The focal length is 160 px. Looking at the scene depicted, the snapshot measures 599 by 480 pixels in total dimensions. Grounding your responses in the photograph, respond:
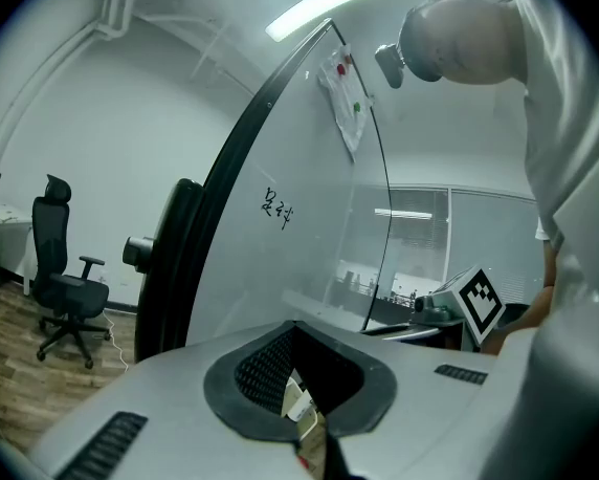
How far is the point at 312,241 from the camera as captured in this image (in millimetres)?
240

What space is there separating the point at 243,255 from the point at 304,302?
0.498 ft

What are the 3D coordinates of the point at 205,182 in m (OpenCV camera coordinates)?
(-0.072, -0.045, 0.107)

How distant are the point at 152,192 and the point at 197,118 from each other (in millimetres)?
1008

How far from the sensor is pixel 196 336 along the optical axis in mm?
107

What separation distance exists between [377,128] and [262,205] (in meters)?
0.68

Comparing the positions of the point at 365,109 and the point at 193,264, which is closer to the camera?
the point at 193,264

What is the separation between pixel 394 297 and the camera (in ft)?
4.98

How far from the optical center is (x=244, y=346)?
68 mm

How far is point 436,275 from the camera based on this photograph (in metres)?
1.31

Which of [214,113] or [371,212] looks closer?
[371,212]

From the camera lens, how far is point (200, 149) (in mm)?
1527

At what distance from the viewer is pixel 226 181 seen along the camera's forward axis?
11.6 cm

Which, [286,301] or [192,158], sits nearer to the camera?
[286,301]

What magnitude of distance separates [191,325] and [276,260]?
0.359ft

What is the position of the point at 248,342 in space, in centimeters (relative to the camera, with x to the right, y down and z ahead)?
(-2.7, 5.5, 7.3)

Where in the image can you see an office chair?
(67, 288)

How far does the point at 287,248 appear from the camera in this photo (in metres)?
0.19
